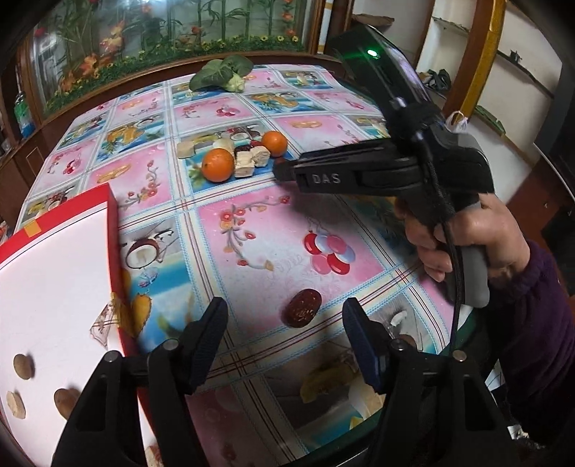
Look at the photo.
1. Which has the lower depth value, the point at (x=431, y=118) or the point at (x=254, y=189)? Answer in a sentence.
From the camera's viewpoint, the closer of the point at (x=431, y=118) and the point at (x=254, y=189) is the point at (x=431, y=118).
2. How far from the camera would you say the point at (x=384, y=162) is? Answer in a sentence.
In this image, the depth of the point at (x=384, y=162) is roughly 9.5 centimetres.
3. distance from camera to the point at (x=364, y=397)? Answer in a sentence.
The point at (x=364, y=397) has a depth from the camera of 11.2 centimetres.
